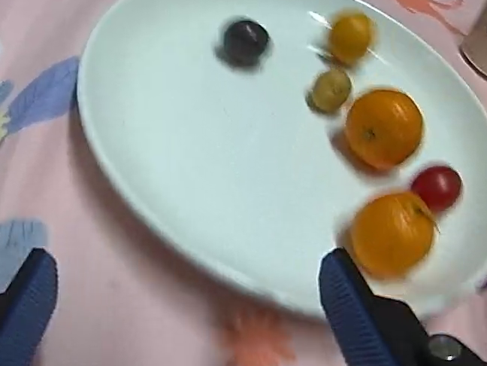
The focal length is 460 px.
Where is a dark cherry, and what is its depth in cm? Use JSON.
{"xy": [246, 43], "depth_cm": 27.1}
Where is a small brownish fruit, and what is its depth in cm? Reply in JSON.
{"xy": [329, 90], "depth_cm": 26.1}
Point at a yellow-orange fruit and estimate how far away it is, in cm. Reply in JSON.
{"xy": [351, 36], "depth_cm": 29.1}
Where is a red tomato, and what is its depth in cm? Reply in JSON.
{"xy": [437, 186], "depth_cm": 21.5}
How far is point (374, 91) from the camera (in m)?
0.230
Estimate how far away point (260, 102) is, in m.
0.269
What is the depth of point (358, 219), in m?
0.194
